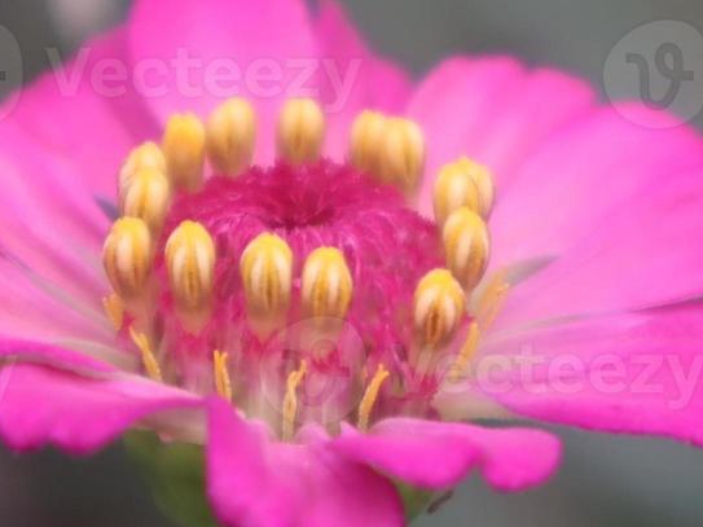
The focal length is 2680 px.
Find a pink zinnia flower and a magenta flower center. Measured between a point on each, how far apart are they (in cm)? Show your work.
Pink zinnia flower: pixel (323, 269), depth: about 15.8 cm
Magenta flower center: pixel (301, 267), depth: about 16.2 cm
Gap in the image plane: about 0.2 cm
Depth gap = 16.2 - 15.8 = 0.4 cm
Straight-line distance = sqrt(gap in the image plane^2 + depth gap^2) = sqrt(0.2^2 + 0.4^2) = 0.4 cm
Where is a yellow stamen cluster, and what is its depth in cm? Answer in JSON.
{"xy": [272, 254], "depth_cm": 15.8}
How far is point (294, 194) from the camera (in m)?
0.168
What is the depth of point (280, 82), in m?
0.187
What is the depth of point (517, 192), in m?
0.182
